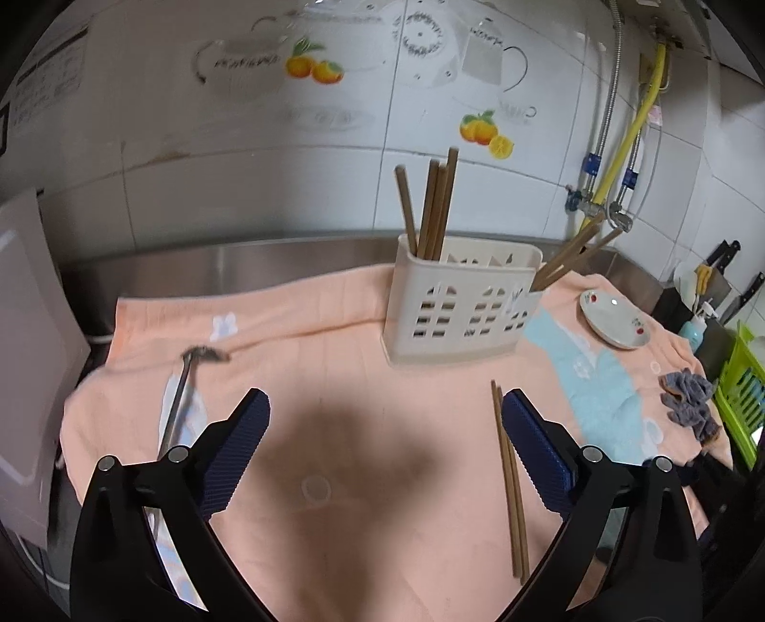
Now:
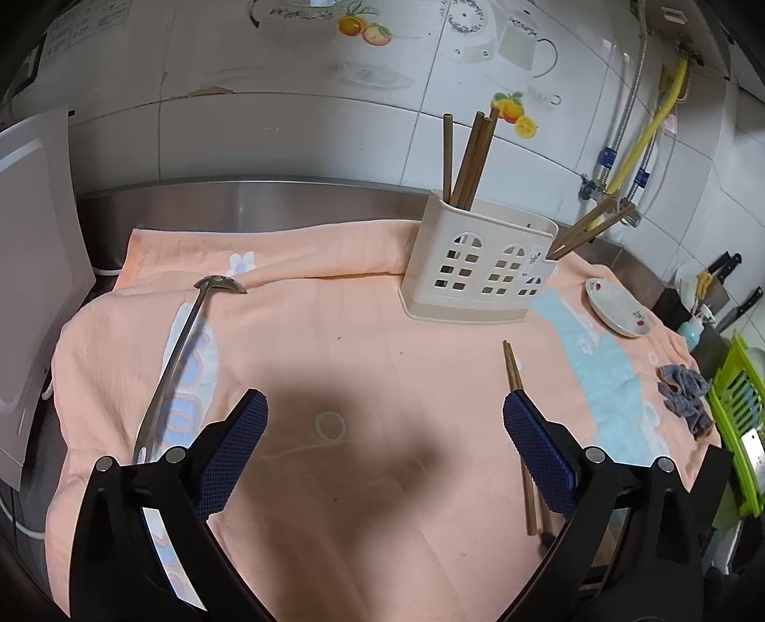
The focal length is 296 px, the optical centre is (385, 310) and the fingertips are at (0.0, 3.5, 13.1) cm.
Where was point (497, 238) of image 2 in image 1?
[473, 283]
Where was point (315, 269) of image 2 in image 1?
[296, 326]
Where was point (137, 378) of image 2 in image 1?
[138, 451]
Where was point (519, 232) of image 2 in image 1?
[497, 273]
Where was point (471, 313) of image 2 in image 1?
[456, 355]
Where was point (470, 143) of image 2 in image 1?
[428, 195]
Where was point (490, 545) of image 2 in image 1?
[474, 589]
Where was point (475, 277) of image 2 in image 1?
[455, 323]
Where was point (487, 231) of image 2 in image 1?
[461, 278]
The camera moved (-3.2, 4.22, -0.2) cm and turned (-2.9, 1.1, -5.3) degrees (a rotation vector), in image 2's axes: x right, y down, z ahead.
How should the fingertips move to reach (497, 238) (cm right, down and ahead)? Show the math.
Match in image 1: (473, 283)
Lens distortion: too large to triangulate
Estimated depth ≈ 28.8 cm
Right of the camera ≈ 11.8 cm
Down from the camera ≈ -7.5 cm
From the fingertips = (right, down, depth) - fingertips = (11.8, -7.5, 28.8) - (0.0, 3.5, 13.1) = (11.8, -11.0, 15.7) cm
Would the fingertips close on that exact spot? no
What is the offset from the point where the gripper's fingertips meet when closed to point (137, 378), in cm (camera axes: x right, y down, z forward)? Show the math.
Match in image 1: (138, 451)
Lens distortion: too large to triangulate
Estimated depth ≈ 18.1 cm
Right of the camera ≈ -21.2 cm
Down from the camera ≈ 5.9 cm
From the fingertips = (right, down, depth) - fingertips = (-21.2, 5.9, 18.1) - (0.0, 3.5, 13.1) = (-21.2, 2.4, 5.0) cm
Would the fingertips close on that exact spot? no
